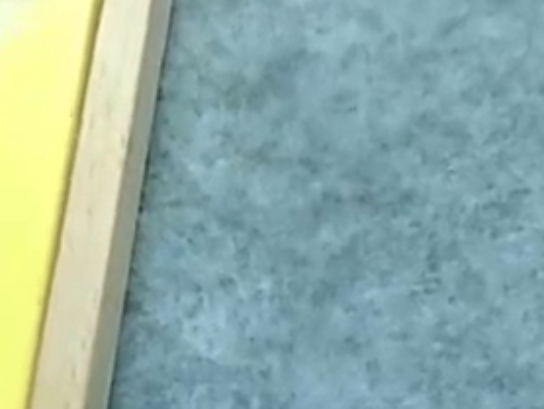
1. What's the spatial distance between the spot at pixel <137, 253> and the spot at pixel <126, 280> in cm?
0.6 cm.
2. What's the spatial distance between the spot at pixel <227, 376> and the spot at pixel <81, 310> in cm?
2.6 cm.
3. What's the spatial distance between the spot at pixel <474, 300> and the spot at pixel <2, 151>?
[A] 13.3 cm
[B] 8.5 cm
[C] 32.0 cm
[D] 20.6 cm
B
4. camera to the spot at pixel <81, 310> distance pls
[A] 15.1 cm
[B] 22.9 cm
A
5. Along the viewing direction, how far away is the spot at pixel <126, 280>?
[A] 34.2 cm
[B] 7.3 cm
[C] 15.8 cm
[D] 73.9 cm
C
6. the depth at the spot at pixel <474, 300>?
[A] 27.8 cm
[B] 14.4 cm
B
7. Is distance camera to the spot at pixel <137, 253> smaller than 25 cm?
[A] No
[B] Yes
B
